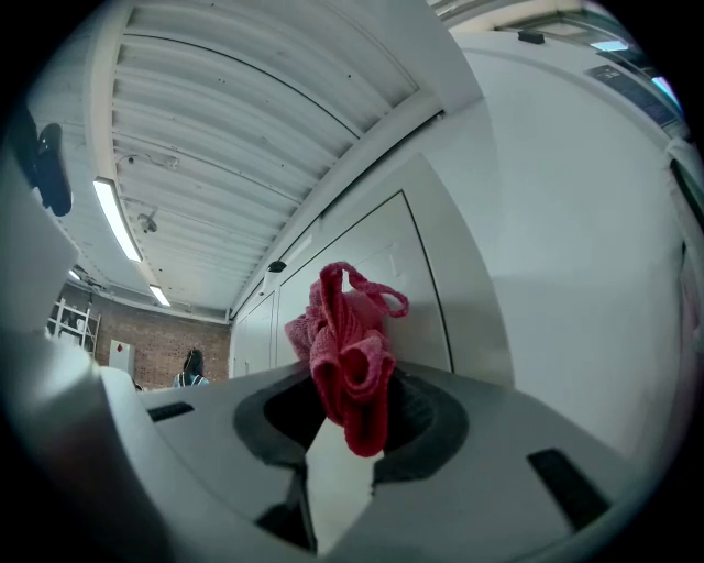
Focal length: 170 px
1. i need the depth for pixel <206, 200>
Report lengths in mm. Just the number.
1099
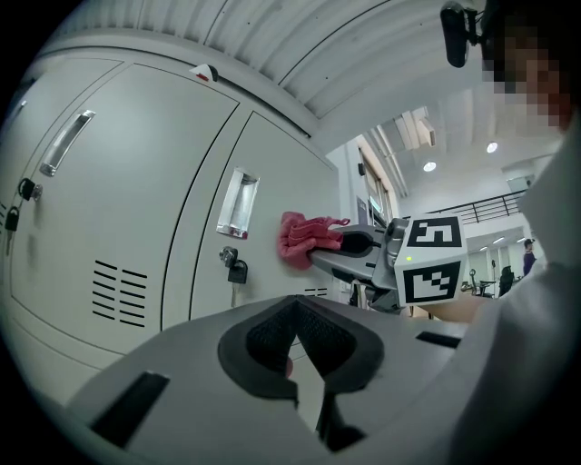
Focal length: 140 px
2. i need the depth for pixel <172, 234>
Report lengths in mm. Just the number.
124
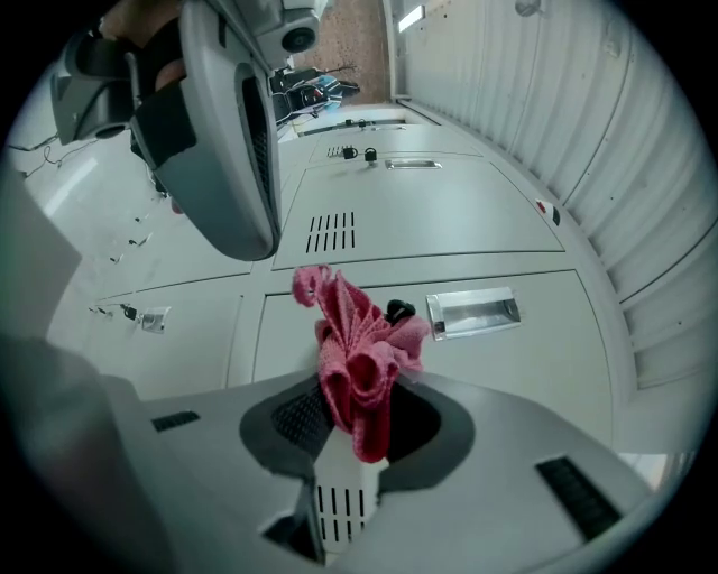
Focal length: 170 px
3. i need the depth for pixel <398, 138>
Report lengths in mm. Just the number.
362
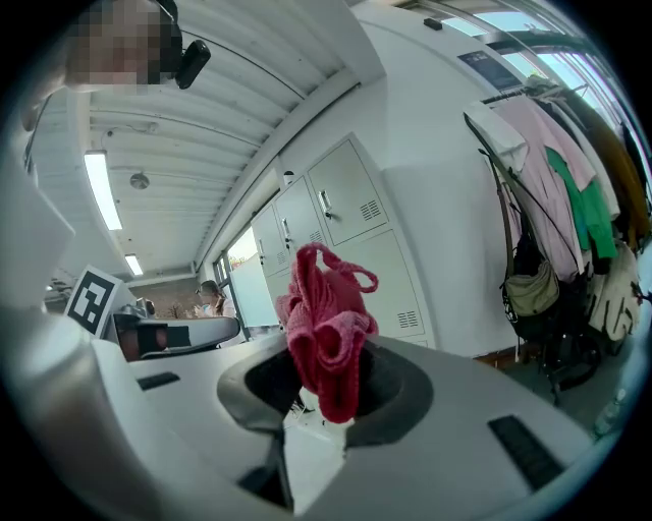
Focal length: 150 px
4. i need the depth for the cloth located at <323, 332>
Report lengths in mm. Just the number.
78
